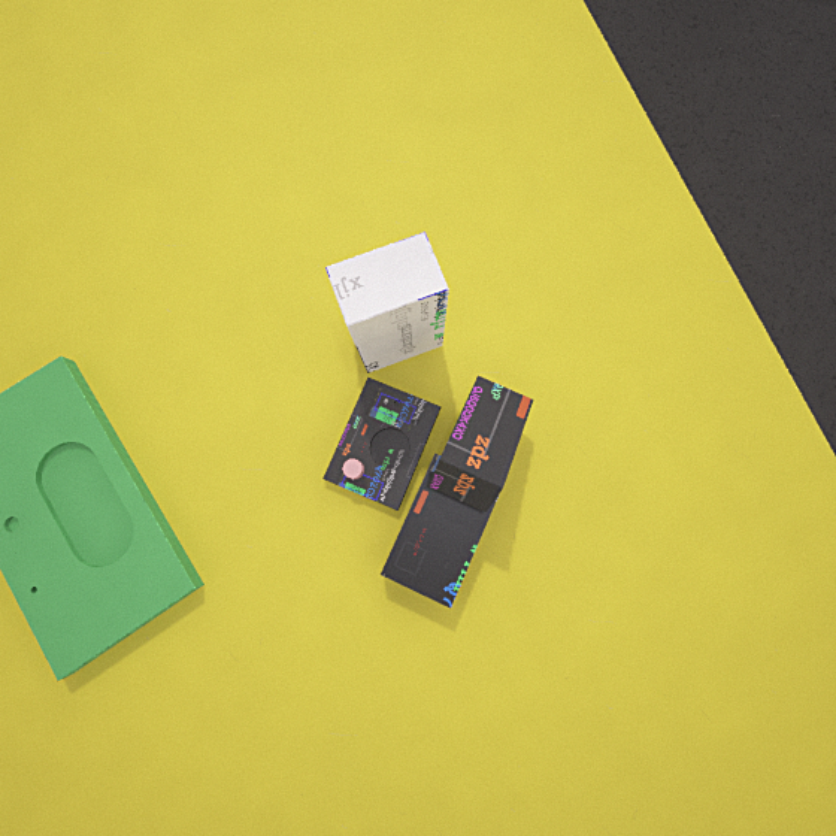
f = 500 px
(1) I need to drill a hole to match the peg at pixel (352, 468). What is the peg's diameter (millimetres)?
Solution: 14
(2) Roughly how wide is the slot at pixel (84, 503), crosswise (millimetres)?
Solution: 47
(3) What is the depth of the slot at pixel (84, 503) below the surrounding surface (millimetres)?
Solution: 6
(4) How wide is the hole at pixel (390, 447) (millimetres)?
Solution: 30
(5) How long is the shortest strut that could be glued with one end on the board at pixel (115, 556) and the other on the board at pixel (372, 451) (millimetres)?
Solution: 114
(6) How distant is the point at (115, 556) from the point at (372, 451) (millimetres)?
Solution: 199
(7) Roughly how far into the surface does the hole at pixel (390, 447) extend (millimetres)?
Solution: 5
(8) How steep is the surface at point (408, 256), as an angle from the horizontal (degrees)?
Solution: 0
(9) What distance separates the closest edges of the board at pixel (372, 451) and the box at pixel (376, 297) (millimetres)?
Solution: 5
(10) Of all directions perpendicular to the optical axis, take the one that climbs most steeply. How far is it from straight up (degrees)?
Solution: 80
